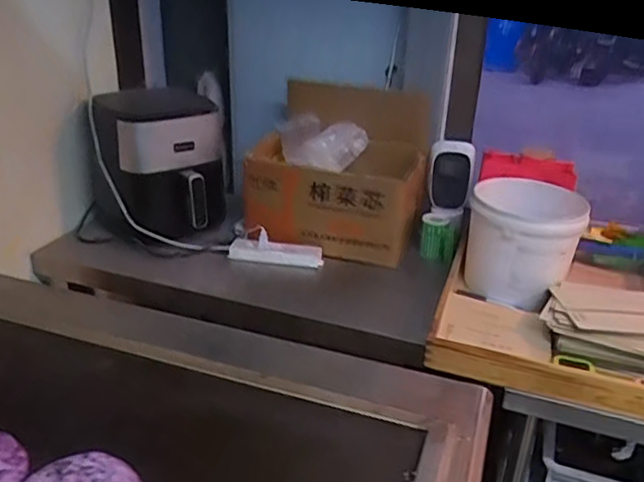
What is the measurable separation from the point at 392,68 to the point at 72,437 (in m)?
1.083

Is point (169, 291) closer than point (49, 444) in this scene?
No

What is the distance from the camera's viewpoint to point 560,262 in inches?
43.31

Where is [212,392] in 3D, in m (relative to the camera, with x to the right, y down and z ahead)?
(-0.129, 0.179, 0.717)

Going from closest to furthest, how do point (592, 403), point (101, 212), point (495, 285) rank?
point (592, 403) → point (495, 285) → point (101, 212)

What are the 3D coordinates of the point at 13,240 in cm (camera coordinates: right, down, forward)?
(-65.5, -0.1, 129.3)

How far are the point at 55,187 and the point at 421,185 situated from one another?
2.617 feet

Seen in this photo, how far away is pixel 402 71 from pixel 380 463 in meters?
1.007

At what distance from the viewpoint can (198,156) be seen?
1.306m

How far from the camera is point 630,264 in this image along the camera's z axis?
1179 millimetres

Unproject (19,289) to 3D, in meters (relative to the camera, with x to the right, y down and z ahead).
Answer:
(-0.463, 0.075, 0.930)

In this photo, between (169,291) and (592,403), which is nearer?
(592,403)

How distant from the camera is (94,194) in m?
1.393

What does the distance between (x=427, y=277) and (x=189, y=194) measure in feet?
1.786

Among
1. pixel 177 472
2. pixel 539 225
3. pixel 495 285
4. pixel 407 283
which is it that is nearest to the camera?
pixel 177 472

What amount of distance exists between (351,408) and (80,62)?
3.309 feet

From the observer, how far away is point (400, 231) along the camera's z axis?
50.07 inches

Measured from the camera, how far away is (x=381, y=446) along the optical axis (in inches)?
25.58

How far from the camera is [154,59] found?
1.883 metres

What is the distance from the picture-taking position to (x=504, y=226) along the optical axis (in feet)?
3.472

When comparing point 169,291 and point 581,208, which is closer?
point 581,208

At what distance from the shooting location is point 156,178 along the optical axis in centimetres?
130.4

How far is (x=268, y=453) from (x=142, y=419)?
0.151 meters
